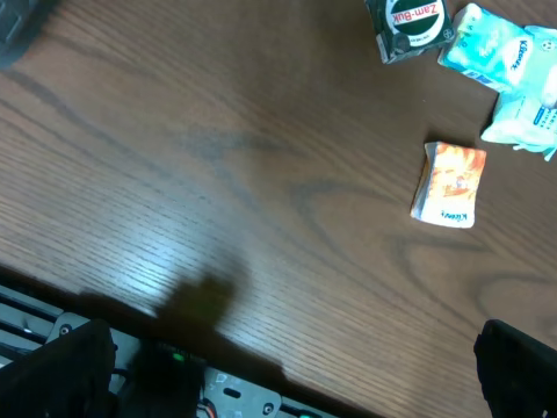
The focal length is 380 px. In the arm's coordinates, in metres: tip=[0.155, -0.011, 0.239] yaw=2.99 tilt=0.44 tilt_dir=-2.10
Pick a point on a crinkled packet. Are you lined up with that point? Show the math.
Crinkled packet: pixel (455, 164)
Where the gripper would land: (242, 232)
Gap right in the picture ≈ 0.184 m
Gap up in the picture ≈ 0.065 m
Picture right, in the arm's axes = (cos(yaw), sin(yaw)) = (cos(2.99), sin(2.99)) = (-0.989, 0.151)
Picture up, in the arm's axes = (-sin(yaw), cos(yaw)) = (-0.151, -0.989)
Move = gap right × picture right + gap up × picture up = 0.184 × (-0.989, 0.151) + 0.065 × (-0.151, -0.989) = (-0.192, -0.037) m
Goal = tip + move = (0.155, -0.011) + (-0.192, -0.037) = (-0.037, -0.048) m
Length of the move = √((-0.192)² + (-0.037)²) = 0.196 m
Lined up (within 0.02 m)? 0.196 ≥ 0.02, so no
